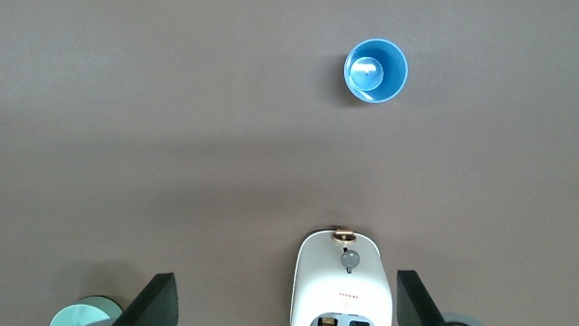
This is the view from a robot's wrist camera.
(1) Lateral shift needed to align the end effector with the toaster, in mm?
Solution: Right: 52 mm
(2) In camera terms, does the TCP go up or down to point at the toaster?
Solution: Down
(3) How much does the wrist need to advance for the fingertips to be even with the toaster, in mm?
Solution: 287 mm
